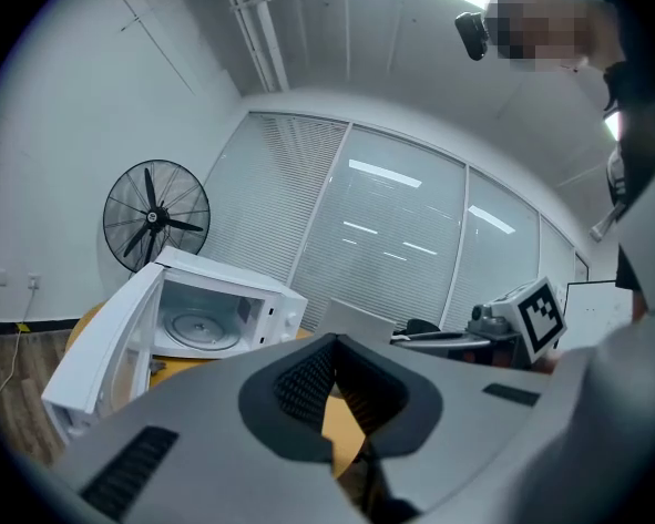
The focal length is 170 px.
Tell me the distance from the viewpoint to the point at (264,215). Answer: Maybe 1.169 metres.
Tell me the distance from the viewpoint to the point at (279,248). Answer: Maybe 1.132 metres.
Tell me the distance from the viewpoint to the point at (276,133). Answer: Maybe 1.256 metres.
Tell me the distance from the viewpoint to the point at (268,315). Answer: Maybe 0.503 metres.
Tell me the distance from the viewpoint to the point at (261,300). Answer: Maybe 0.501 metres.
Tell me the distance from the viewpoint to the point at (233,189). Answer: Maybe 1.217 metres.
